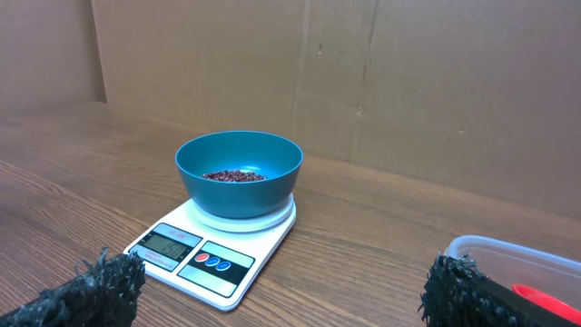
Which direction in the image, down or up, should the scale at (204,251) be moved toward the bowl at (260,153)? up
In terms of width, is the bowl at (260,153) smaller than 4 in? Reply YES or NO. NO.
